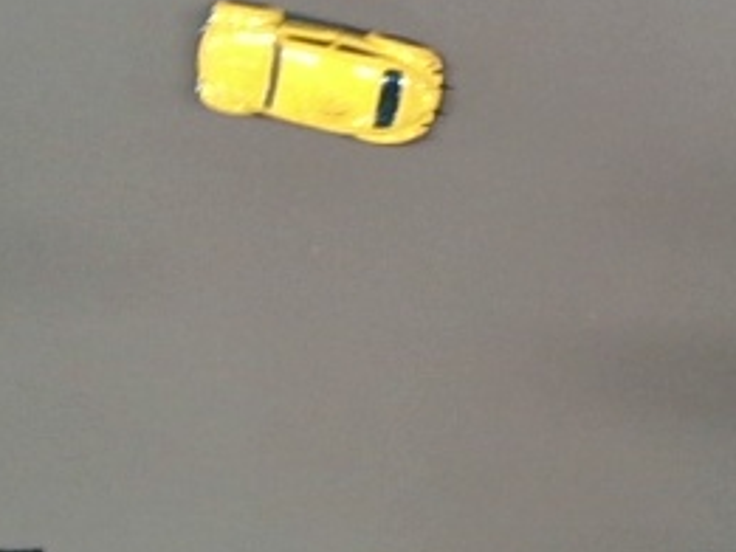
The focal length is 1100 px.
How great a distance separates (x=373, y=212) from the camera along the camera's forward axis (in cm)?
50.8

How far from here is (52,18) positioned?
49.3 cm

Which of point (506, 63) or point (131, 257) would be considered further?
point (131, 257)

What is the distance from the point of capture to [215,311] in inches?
21.01

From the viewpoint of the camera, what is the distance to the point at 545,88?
47.9 centimetres

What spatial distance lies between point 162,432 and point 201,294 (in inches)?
3.05

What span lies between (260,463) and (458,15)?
0.243 meters

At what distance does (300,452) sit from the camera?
55.5 cm

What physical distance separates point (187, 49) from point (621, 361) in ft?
0.818

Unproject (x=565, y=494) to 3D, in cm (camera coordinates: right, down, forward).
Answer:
(9.9, 10.8, 54.7)

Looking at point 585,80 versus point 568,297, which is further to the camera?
point 568,297

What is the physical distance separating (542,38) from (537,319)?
0.438ft

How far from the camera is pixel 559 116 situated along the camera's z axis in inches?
18.99

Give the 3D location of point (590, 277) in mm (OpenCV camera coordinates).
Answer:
(105, 0, 507)

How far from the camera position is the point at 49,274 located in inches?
21.12

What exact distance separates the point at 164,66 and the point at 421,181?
0.127 meters

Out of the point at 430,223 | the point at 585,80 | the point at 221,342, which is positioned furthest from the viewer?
the point at 221,342

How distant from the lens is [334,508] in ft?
1.851

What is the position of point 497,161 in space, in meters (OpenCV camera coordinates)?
(0.059, -0.052, 0.493)

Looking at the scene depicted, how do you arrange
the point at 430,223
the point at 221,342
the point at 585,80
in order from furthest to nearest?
1. the point at 221,342
2. the point at 430,223
3. the point at 585,80

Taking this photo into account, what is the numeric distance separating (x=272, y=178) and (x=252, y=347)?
3.37 inches

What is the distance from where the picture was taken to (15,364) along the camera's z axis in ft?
1.823

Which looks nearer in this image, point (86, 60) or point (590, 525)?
point (86, 60)
